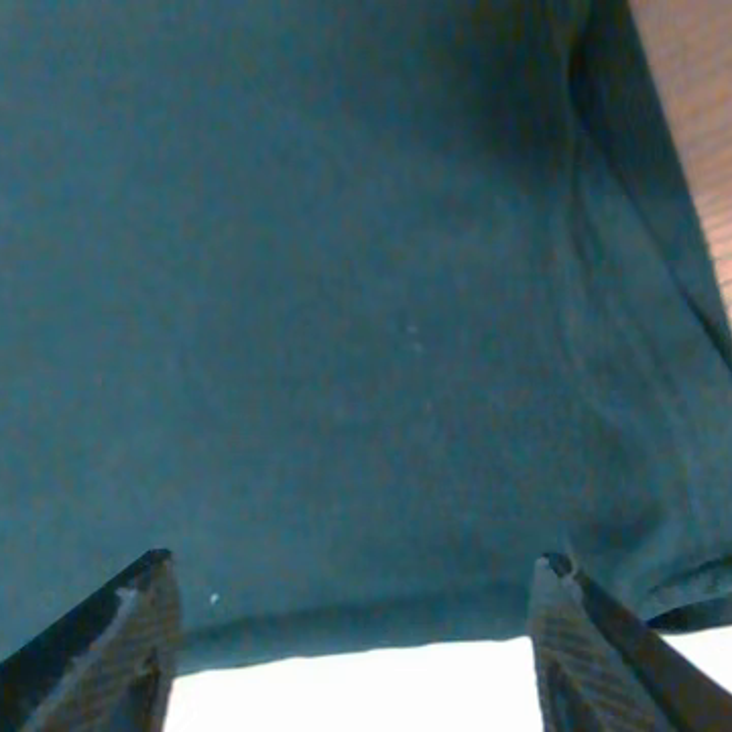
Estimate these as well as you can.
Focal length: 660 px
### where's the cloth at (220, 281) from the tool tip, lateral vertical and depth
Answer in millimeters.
45 millimeters left, then 5 millimeters up, then 137 millimeters forward

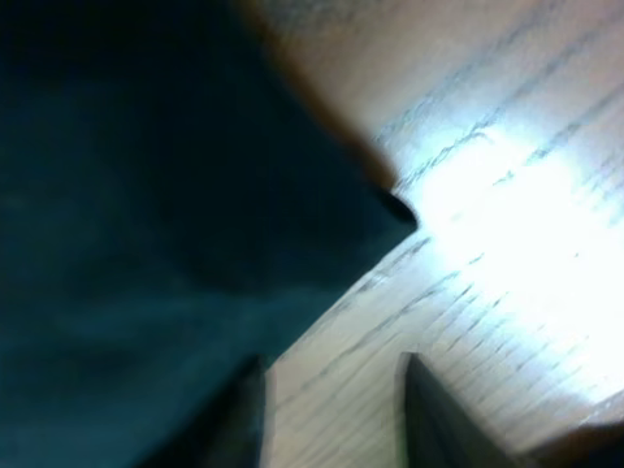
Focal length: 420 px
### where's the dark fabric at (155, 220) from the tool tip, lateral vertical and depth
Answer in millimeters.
49 millimeters left, then 26 millimeters up, then 34 millimeters forward

